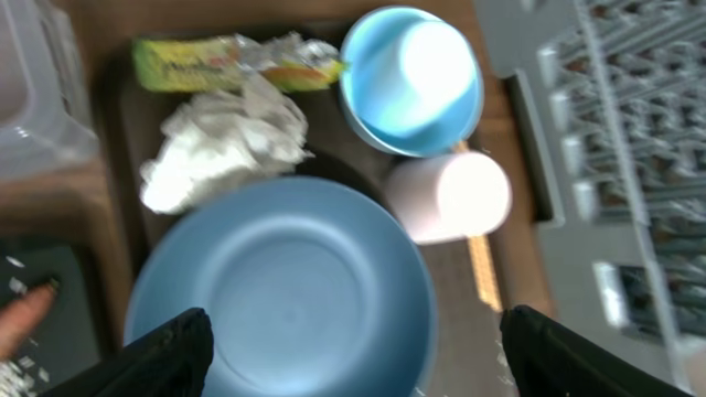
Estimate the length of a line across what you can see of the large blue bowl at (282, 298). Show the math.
Actual size ≈ 19.6 cm
Edges: (135, 286), (432, 286)
Size in the image = 432 - 135 = 297 px
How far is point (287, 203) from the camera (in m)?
0.26
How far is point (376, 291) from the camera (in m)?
0.29
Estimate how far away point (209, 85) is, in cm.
24.8
